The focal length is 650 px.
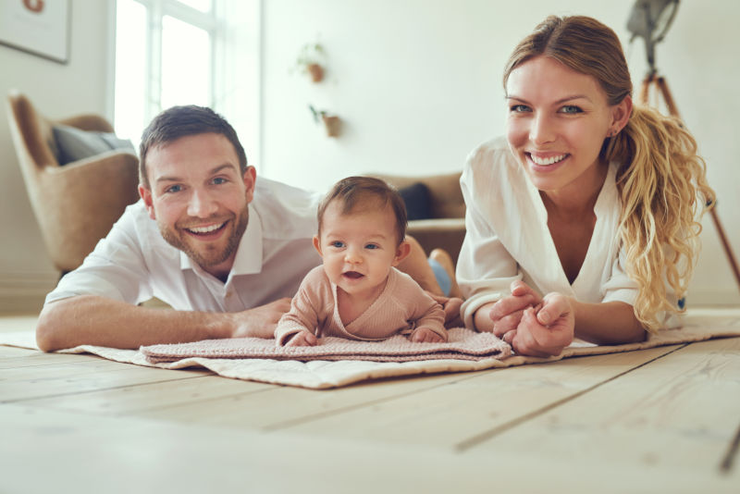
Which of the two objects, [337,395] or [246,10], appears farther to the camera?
[246,10]

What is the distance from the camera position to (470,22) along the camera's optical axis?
182 inches

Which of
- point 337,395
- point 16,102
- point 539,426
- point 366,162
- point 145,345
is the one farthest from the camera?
point 366,162

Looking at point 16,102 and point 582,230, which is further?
point 16,102

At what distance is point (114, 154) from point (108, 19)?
1.71 metres

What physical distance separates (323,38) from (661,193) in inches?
165

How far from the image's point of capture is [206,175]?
5.21 ft

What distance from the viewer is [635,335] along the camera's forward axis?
153cm

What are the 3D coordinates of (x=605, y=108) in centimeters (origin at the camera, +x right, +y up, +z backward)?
(53, 31, -146)

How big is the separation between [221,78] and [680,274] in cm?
474

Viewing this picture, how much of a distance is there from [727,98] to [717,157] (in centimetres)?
35

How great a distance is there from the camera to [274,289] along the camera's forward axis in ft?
5.96

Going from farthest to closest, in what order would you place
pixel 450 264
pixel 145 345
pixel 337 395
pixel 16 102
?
pixel 16 102 > pixel 450 264 > pixel 145 345 > pixel 337 395

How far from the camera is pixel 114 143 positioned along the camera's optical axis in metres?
3.40

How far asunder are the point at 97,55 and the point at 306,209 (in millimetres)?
2868

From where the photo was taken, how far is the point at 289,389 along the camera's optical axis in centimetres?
96

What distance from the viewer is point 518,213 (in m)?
1.65

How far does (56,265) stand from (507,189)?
225 cm

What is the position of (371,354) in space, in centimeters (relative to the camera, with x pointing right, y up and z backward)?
(0, -20, -121)

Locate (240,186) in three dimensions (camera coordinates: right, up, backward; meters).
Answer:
(-0.33, 0.16, -1.68)

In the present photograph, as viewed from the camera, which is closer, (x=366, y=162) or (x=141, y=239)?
(x=141, y=239)

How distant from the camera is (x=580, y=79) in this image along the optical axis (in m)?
1.41

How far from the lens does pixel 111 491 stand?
0.54m
